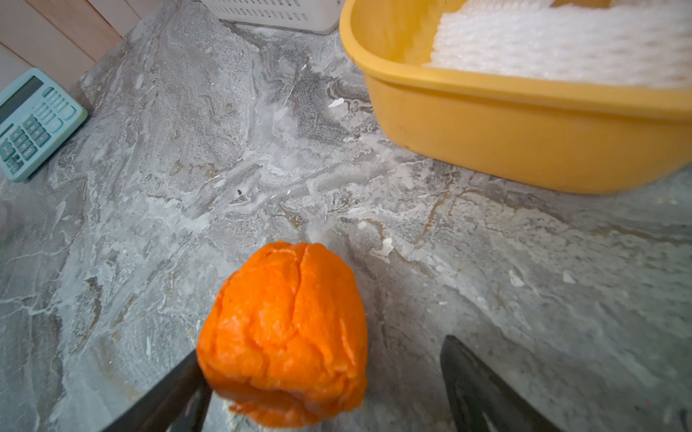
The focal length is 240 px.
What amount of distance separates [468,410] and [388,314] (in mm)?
46

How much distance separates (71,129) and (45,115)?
2.20 inches

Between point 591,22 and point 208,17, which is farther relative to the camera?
point 208,17

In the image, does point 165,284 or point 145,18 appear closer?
point 165,284

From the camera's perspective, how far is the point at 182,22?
371 millimetres

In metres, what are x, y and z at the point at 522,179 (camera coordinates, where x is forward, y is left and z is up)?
(0.118, -0.093, 0.015)

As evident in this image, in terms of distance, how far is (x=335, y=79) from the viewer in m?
0.207

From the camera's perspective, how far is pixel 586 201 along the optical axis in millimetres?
114

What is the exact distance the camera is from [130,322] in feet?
0.556

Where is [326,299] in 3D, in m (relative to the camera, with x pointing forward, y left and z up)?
(0.080, 0.002, -0.027)

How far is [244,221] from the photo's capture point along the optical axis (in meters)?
0.175

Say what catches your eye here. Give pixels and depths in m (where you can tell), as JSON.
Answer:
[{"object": "calculator", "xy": [35, 120]}, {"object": "bare orange", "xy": [285, 333], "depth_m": 0.072}]

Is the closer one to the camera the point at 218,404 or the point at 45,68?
the point at 218,404

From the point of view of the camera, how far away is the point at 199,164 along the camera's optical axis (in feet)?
0.712

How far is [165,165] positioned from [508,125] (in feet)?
0.879

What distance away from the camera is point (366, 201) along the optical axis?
0.493ft

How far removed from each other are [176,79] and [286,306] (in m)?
0.339

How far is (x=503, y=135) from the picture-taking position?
9.8cm
